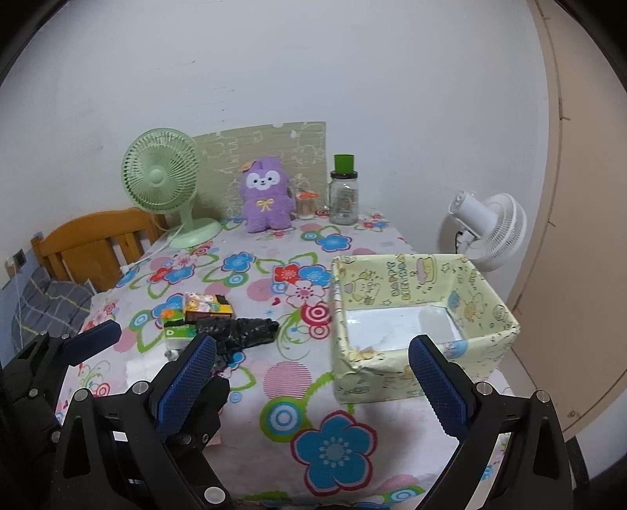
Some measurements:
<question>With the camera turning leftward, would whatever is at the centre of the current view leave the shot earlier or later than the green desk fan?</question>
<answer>Earlier</answer>
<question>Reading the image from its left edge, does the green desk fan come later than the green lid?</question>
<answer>No</answer>
